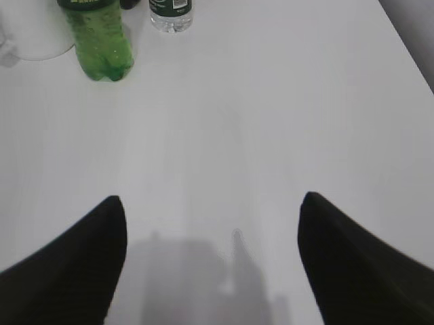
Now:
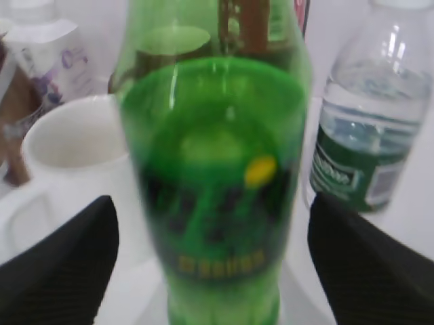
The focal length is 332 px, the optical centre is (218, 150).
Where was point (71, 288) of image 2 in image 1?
on the gripper
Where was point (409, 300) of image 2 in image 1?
on the gripper
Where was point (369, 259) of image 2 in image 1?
on the gripper
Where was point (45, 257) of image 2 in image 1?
on the gripper
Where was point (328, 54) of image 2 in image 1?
out of view
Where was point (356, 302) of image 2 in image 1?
on the gripper
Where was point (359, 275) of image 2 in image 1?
on the gripper
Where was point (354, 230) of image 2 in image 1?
on the gripper
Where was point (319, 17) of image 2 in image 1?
out of view
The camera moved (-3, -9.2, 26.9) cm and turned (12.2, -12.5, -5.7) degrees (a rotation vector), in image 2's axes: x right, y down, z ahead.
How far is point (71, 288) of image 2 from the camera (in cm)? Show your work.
Match in image 1: it moves with the camera, so can't triangulate
Depth by eye ≈ 8.6 cm
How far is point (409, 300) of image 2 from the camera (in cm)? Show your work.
Match in image 1: it moves with the camera, so can't triangulate
Depth by eye ≈ 6.4 cm
